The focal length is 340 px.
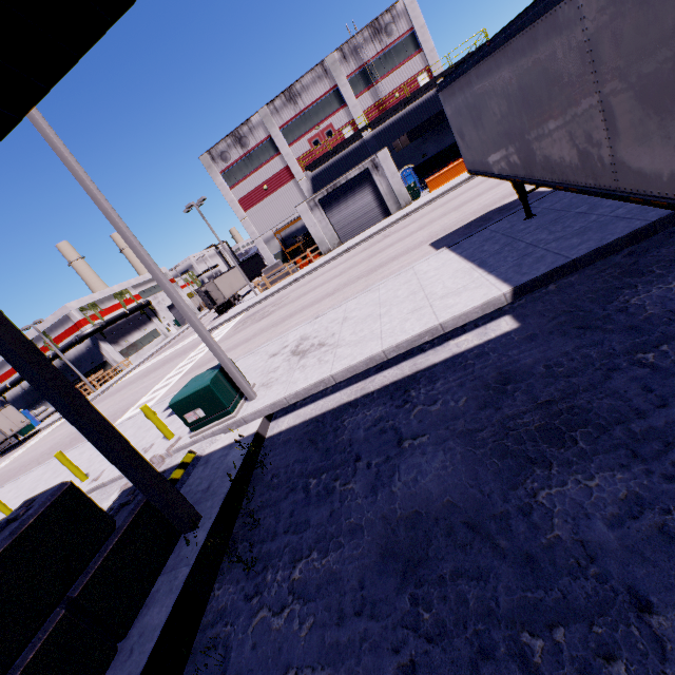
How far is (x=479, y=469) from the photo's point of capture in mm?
4188

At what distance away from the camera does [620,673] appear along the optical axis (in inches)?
93.0

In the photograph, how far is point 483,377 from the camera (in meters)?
5.47

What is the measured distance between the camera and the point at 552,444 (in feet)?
13.0

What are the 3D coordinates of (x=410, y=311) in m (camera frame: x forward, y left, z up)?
(7.90, -1.72, 0.61)

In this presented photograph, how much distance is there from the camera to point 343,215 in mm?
30141

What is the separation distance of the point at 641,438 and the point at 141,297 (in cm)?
6419

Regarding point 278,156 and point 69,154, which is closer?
point 69,154

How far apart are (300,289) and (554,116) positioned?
1855 centimetres

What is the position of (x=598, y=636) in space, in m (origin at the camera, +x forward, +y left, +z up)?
(2.56, -1.98, -2.27)

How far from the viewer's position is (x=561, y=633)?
8.77 ft

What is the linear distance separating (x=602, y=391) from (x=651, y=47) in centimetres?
367

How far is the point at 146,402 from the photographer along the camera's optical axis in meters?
17.9

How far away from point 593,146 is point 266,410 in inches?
300

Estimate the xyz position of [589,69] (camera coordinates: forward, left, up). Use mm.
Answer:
(4305, -3208, 3424)

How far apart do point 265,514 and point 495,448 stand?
3784mm

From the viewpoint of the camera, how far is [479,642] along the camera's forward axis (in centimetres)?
289

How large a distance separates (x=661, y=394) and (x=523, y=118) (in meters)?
5.48

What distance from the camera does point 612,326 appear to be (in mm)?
4895

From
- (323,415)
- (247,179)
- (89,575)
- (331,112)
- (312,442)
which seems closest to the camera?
(89,575)

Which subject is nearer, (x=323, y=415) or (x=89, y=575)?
(x=89, y=575)

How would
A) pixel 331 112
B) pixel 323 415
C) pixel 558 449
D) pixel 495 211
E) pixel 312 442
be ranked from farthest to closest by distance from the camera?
1. pixel 331 112
2. pixel 495 211
3. pixel 323 415
4. pixel 312 442
5. pixel 558 449

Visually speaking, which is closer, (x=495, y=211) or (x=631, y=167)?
(x=631, y=167)
